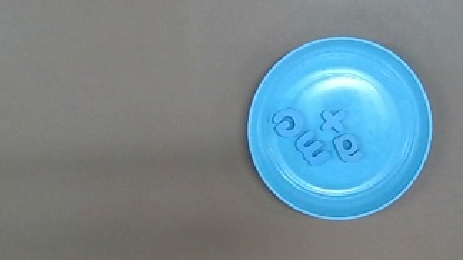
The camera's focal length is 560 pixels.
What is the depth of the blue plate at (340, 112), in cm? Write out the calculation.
Actual span: about 19.6 cm
Edge pixels: (247, 128), (430, 128)
Span in the image = 430 - 247 = 183 px
Depth = focal length * actual span / span in the image = 560 * 19.6 / 183 = 60.0 cm
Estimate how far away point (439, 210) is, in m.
0.630
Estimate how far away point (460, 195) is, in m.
0.626
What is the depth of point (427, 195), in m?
0.626
